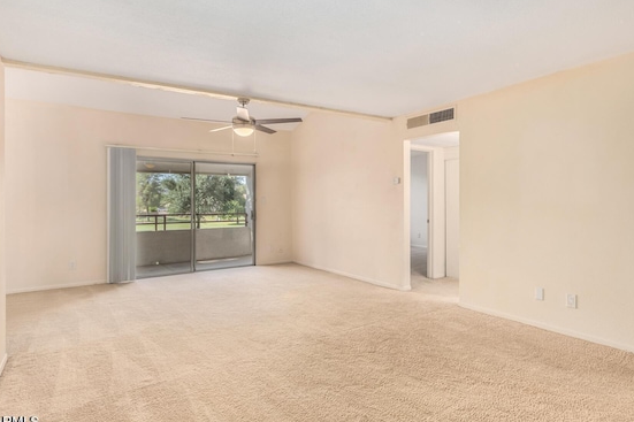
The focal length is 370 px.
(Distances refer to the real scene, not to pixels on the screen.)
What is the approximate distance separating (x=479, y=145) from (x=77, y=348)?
15.1 feet

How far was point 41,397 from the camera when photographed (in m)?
2.59

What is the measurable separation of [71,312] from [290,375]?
3.23 metres

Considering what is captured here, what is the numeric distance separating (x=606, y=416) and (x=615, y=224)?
69.0 inches

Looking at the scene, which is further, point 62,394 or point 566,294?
point 566,294

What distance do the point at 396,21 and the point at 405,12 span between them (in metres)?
0.13

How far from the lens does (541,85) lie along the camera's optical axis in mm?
3715

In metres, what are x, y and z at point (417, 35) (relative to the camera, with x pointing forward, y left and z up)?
(2.76, -0.75, 1.33)

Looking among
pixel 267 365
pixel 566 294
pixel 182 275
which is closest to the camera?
pixel 267 365

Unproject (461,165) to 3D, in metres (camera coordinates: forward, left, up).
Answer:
(4.55, -1.79, 0.57)

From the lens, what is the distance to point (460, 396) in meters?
2.49

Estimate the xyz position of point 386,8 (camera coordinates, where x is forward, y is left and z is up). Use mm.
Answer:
(2368, -447, 1311)

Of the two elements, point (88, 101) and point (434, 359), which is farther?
point (88, 101)

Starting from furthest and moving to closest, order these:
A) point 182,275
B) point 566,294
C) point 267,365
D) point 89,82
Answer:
point 182,275 → point 89,82 → point 566,294 → point 267,365

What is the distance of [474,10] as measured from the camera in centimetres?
240

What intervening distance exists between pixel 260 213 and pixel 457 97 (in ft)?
15.0

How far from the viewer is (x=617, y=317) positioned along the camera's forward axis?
3258 millimetres

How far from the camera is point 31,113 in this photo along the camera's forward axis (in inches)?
220

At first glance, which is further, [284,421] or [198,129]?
[198,129]

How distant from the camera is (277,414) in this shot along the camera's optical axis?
2.33 m

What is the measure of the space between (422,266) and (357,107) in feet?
12.1

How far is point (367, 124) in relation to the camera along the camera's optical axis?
602cm

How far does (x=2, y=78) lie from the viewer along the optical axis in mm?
3203
